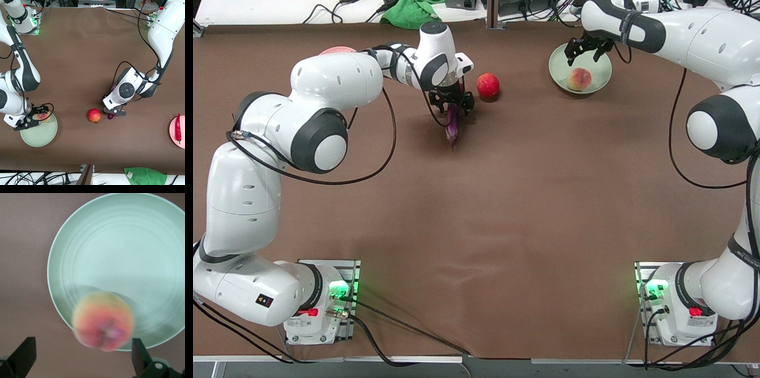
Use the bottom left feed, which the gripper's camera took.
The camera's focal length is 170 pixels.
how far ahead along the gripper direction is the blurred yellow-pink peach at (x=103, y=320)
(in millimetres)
Approx. 54 mm
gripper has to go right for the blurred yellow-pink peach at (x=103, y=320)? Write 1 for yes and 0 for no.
1
